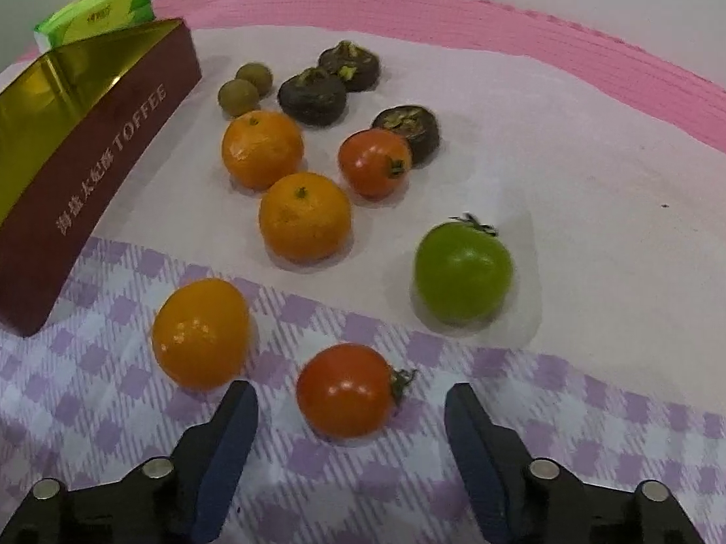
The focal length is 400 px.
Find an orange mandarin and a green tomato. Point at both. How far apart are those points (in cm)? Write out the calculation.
Orange mandarin: pixel (199, 333), depth ~ 12.3 cm
Green tomato: pixel (462, 271), depth ~ 13.3 cm
Gap in the image plane ~ 8.9 cm
Depth gap = 13.3 - 12.3 = 1.0 cm
Total distance = sqrt(gap in the image plane**2 + depth gap**2) = sqrt(8.9**2 + 1.0**2) = 9.0 cm
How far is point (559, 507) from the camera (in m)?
0.061
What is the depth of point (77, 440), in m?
0.129
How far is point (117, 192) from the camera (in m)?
0.201
